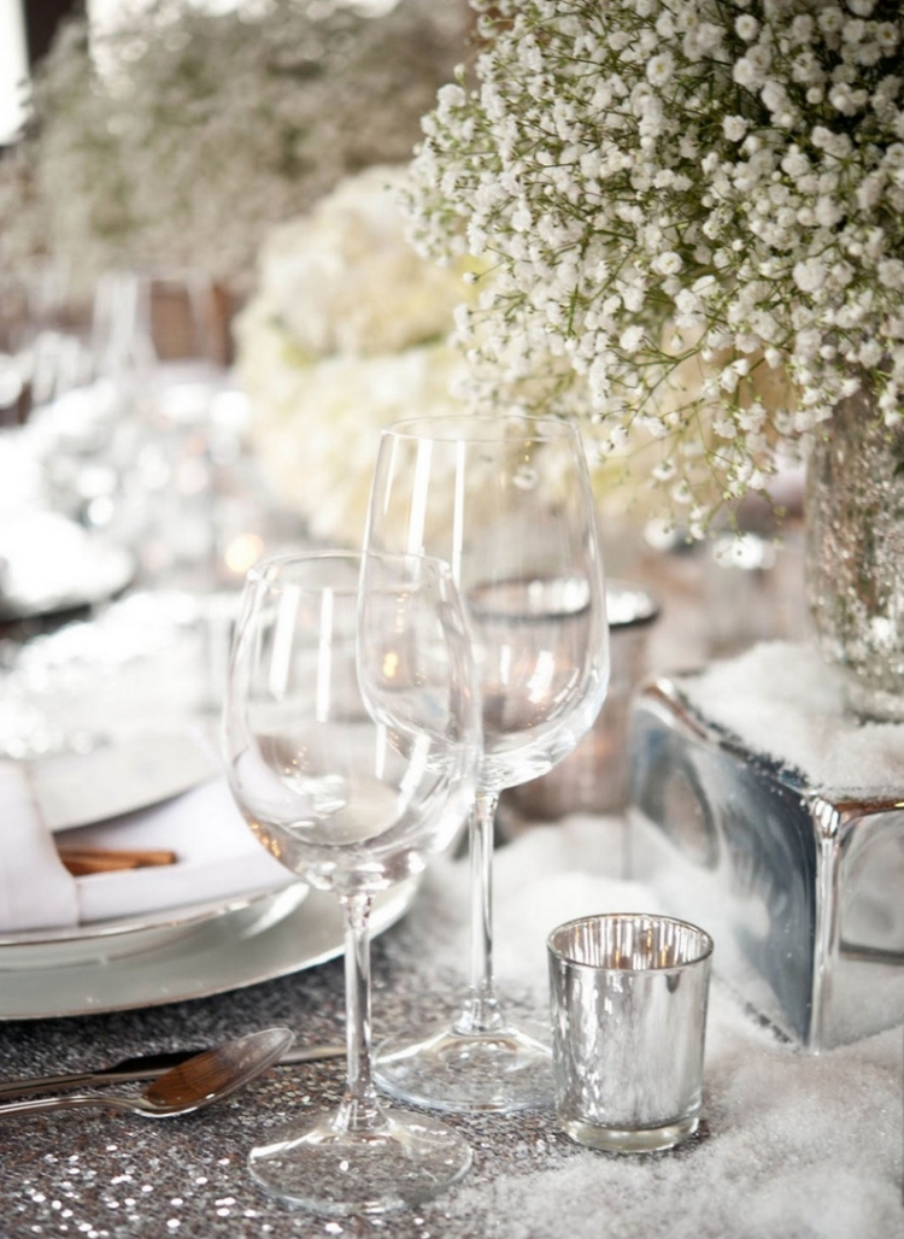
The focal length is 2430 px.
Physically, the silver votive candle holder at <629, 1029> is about 7.1 cm in length.
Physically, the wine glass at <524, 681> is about 22.1 cm in length.
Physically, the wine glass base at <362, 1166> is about 6.3 cm in length.
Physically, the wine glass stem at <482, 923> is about 7.9 cm in length.
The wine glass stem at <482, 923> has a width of 0.6 cm.
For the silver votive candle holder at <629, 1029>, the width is 4.5 cm.
